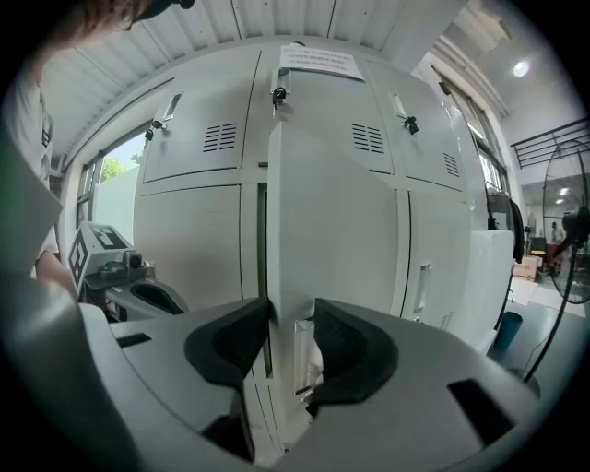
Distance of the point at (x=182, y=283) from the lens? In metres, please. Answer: 0.226 m
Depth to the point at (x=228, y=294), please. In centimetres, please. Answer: 22.8 cm
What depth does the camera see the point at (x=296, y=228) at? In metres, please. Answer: 0.098 m
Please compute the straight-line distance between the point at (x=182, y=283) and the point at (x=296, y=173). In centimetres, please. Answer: 29.7 cm
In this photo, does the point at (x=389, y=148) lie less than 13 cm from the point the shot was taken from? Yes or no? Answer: no
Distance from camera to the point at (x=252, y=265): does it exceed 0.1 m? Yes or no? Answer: yes
